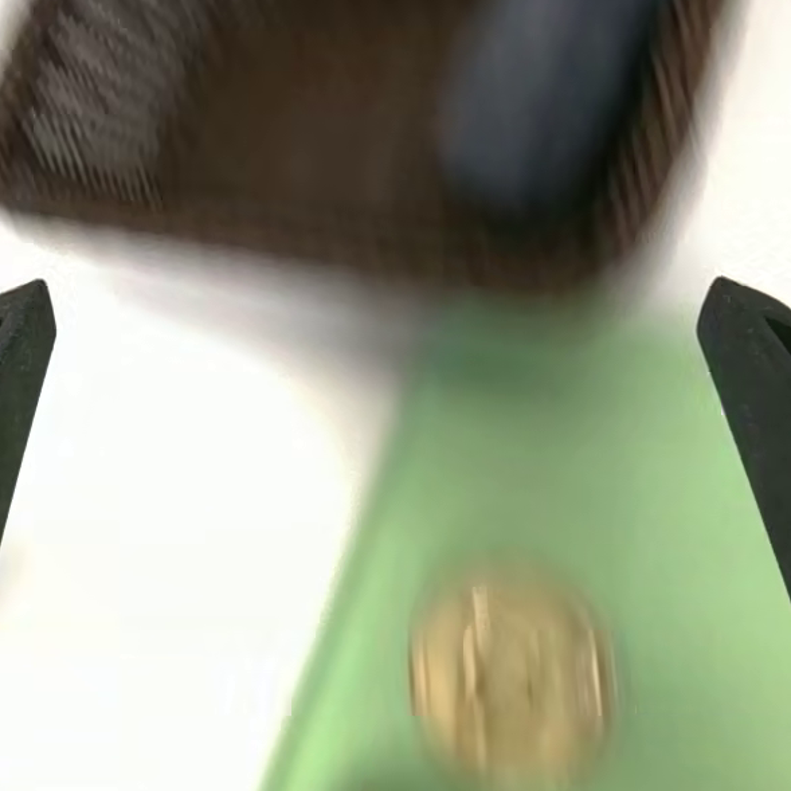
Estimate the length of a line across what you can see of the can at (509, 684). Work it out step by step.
Actual size ≈ 6.4 cm
Opposite edges: (408, 684), (613, 684)
Size in the image = 613 − 408 = 205 px
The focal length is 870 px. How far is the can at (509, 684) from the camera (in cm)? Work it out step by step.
Distance from the camera = focal length × actual size ÷ size in the image = 870 × 6.4 ÷ 205 = 27.2 cm
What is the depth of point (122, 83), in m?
0.432
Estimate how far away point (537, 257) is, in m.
0.247
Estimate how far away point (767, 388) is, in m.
0.099
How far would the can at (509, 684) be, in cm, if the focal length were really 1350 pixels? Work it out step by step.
Distance from the camera = focal length × actual size ÷ size in the image = 1350 × 6.4 ÷ 205 = 42.1 cm
